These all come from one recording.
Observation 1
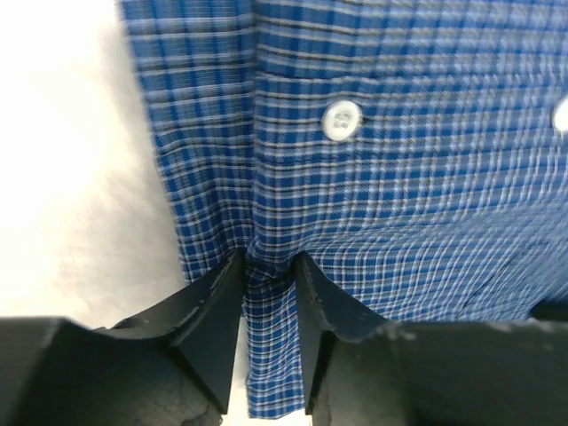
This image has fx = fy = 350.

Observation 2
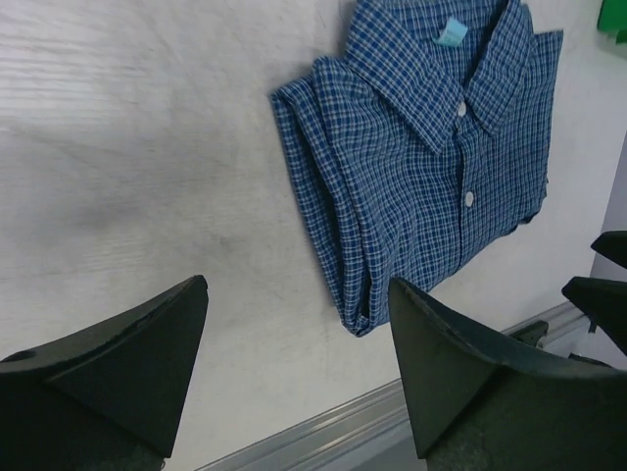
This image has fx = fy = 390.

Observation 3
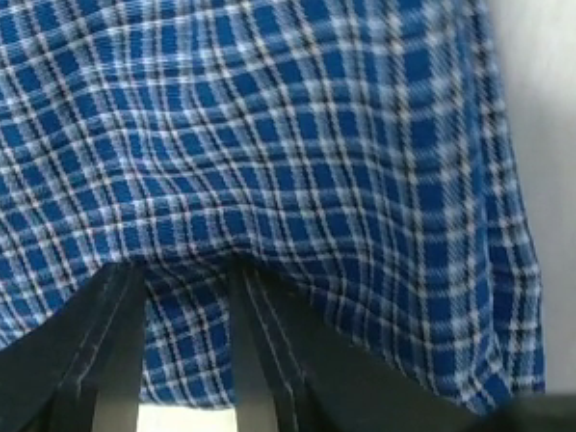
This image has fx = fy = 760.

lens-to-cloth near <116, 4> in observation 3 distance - 0.130 m.
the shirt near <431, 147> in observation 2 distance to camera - 0.294 m.
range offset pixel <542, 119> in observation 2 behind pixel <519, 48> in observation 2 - 0.054 m.
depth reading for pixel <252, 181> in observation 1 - 0.137 m.
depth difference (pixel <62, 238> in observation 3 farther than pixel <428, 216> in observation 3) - 0.042 m.
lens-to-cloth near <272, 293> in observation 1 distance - 0.154 m.
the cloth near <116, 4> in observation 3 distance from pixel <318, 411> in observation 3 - 0.085 m.
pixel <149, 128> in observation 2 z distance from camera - 0.217 m.
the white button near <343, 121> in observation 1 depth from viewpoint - 0.126 m.
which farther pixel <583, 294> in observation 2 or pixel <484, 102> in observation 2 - Pixel <484, 102> in observation 2.
